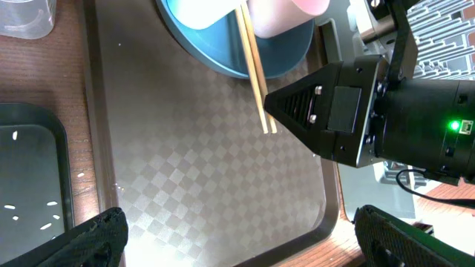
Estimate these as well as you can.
If something struck the black tray seen at (x=35, y=179) on its left as seen in the photo, would the black tray seen at (x=35, y=179) move toward the edge or the middle of the frame? The middle
On which side of the pink cup seen at (x=277, y=15), left or right as the camera sees it, should a brace go so it doesn't tip when the gripper pushes it sideways? Right
If you covered the right half of this photo with your hand, would most of the black tray seen at (x=35, y=179) still be visible? Yes
